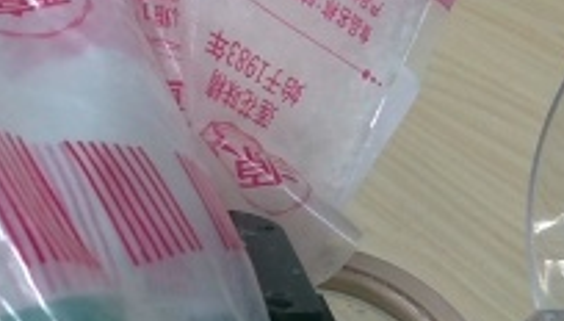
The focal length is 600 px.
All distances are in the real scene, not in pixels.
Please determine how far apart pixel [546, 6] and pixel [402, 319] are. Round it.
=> 29 cm
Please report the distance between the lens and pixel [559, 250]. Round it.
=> 13 cm
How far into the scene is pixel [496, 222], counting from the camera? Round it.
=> 28 cm
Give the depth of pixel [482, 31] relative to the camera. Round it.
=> 37 cm
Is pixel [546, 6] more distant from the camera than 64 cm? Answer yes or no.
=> no
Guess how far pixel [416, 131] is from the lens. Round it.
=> 31 cm
